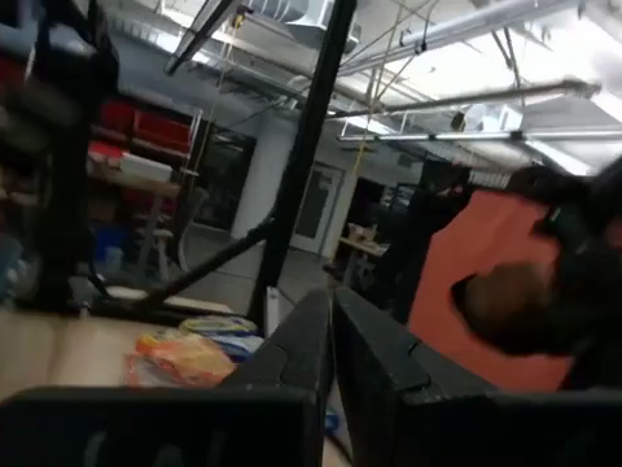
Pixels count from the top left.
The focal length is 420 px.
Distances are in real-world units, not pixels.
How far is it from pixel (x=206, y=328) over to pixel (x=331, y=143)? about 461.7 cm
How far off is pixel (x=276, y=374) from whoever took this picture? about 6.3 cm
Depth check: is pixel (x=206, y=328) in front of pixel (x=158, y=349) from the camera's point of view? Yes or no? no
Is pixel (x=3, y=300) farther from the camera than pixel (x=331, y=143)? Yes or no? no
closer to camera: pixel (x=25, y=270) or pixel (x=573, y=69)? pixel (x=25, y=270)
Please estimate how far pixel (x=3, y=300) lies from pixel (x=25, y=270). about 5.6 cm
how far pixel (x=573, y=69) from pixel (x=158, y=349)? about 400.5 cm
